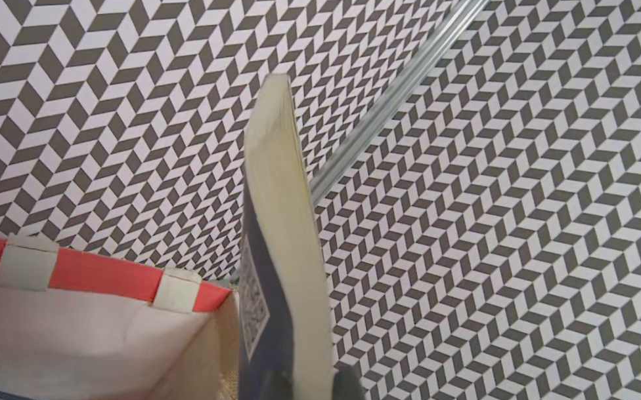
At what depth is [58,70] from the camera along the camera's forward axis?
38.4cm

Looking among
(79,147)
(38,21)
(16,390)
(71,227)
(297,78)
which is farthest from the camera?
(297,78)

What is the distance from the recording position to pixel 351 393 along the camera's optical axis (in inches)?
3.57

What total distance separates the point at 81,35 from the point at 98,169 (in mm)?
177

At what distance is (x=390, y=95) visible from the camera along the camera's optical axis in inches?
34.45

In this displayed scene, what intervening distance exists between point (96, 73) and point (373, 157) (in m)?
0.58

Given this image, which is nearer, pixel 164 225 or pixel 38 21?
pixel 38 21

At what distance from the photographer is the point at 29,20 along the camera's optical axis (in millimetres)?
336

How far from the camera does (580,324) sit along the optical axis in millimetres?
760

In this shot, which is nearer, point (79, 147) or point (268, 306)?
point (268, 306)

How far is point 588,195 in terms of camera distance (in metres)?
0.77

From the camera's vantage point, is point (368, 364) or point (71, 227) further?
point (368, 364)

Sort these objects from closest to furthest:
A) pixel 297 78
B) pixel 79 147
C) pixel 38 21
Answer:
pixel 38 21
pixel 79 147
pixel 297 78

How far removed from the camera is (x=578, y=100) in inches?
30.97

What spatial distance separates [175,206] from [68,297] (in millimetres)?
333

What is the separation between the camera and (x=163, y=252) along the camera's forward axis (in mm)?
731

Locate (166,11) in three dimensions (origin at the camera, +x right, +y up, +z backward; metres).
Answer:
(-0.158, 0.182, -0.419)

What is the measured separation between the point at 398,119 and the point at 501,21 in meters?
0.24

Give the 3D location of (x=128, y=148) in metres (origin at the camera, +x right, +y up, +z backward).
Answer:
(-0.239, 0.060, -0.516)

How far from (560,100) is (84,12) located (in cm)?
74.4

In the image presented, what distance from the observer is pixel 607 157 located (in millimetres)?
765

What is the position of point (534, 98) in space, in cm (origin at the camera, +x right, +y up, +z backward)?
(35.6, 16.8, -80.8)

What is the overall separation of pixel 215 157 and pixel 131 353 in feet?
1.01
